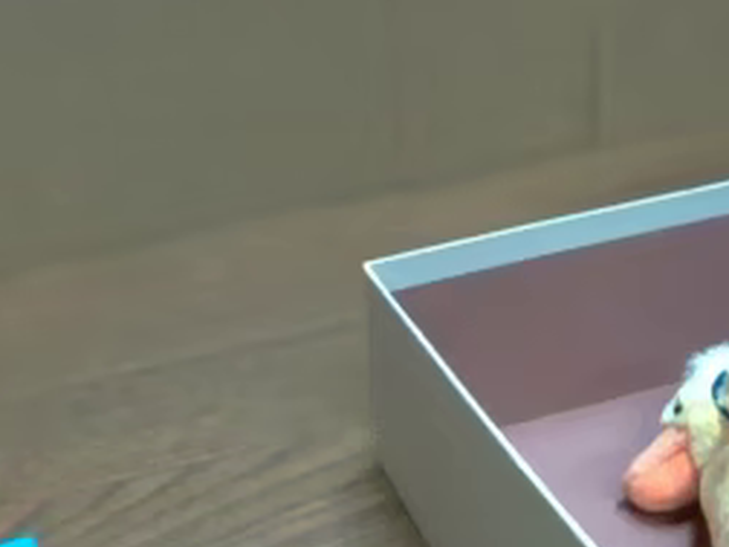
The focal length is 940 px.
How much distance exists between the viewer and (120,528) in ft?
1.189

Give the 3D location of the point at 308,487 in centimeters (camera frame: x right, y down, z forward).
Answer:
(-2.4, 8.7, 37.9)

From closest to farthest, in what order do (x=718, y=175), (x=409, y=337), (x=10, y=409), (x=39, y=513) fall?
(x=409, y=337) < (x=39, y=513) < (x=10, y=409) < (x=718, y=175)

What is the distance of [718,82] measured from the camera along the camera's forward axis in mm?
697

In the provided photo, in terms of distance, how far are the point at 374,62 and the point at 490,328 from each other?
28.6 cm

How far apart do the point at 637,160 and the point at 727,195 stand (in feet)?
0.939

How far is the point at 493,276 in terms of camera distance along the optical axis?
36.6 cm

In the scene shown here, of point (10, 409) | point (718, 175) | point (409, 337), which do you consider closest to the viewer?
point (409, 337)

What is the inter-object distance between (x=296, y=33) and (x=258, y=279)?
15.7 cm

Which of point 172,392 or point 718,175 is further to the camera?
point 718,175

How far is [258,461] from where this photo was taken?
396 mm

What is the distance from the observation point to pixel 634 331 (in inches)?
15.62

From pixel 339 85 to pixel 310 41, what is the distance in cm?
3.4

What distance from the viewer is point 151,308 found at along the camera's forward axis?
52.9 centimetres

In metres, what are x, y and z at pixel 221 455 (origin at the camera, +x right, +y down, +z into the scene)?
(-0.063, 0.079, 0.402)

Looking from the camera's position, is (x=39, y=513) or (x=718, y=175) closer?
(x=39, y=513)

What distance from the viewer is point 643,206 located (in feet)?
1.229

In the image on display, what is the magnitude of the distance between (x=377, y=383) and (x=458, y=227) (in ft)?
0.796

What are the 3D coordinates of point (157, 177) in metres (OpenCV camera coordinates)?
(-0.134, -0.061, 0.597)

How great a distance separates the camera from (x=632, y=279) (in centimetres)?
38.5

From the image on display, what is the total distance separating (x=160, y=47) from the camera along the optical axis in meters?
0.565

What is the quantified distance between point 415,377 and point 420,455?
0.032 metres

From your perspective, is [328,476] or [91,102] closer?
[328,476]
